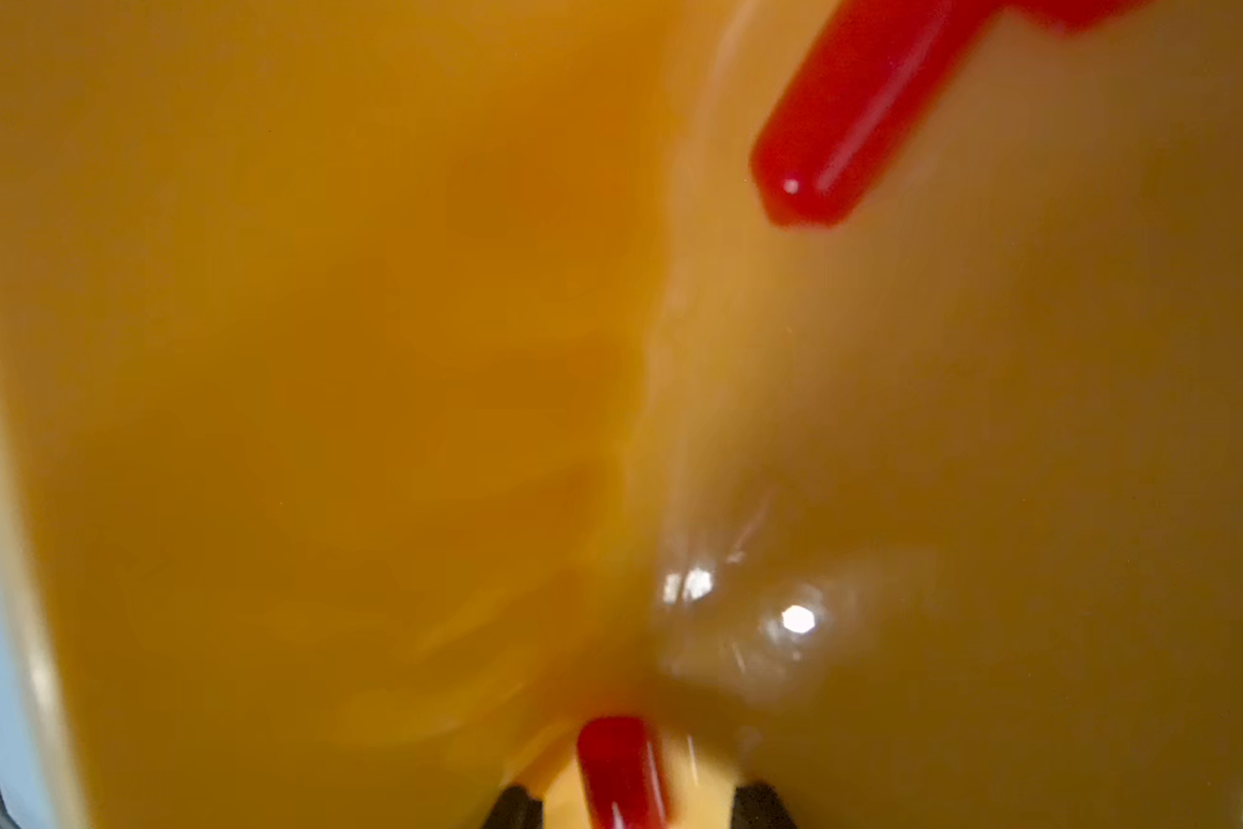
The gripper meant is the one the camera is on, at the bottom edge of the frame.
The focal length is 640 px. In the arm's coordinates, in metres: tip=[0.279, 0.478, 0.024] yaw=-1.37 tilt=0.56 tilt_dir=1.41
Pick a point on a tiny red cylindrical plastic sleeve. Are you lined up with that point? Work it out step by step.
Tiny red cylindrical plastic sleeve: pixel (621, 803)
Spot straight below the gripper: (644, 800)
Offset right in the image ≈ -0.003 m
Offset up in the image ≈ -0.001 m
Image right, in the arm's axes = (cos(yaw), sin(yaw)) = (cos(-1.37), sin(-1.37)) = (0.199, -0.980)
Image up, in the arm's axes = (-sin(yaw), cos(yaw)) = (0.980, 0.199)
Move = offset right × image right + offset up × image up = -0.003 × (0.199, -0.980) + (-0.001) × (0.980, 0.199) = (-0.002, 0.003) m
New position = tip + move = (0.279, 0.478) + (-0.002, 0.003) = (0.277, 0.481) m
Length of the move = √((-0.002)² + 0.003²) = 0.004 m
Lined up (within 0.02 m)? 0.004 < 0.02, so yes
